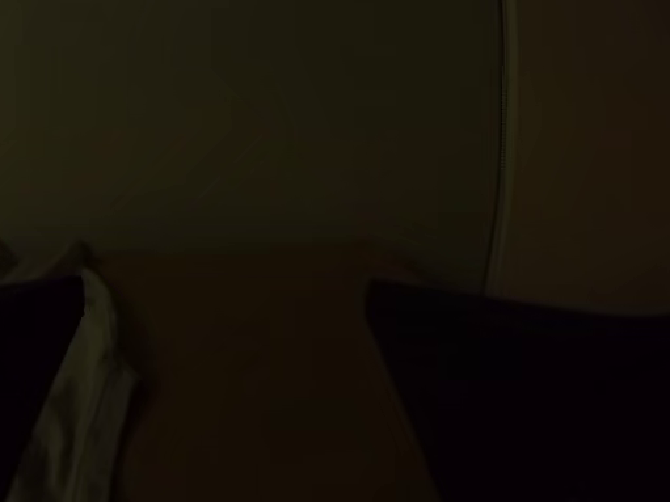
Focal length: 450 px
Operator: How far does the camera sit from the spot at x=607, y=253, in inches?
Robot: 24.8
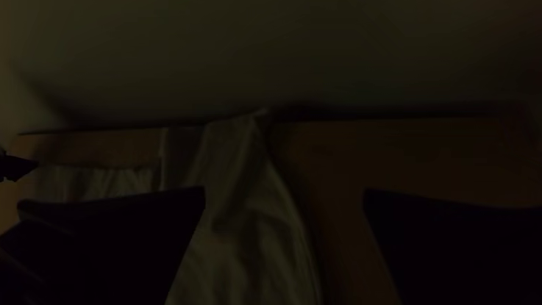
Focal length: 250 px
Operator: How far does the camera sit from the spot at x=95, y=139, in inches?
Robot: 14.2
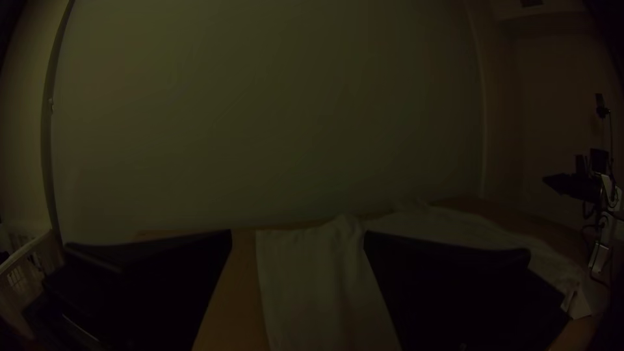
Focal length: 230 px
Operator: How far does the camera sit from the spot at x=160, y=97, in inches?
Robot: 17.4
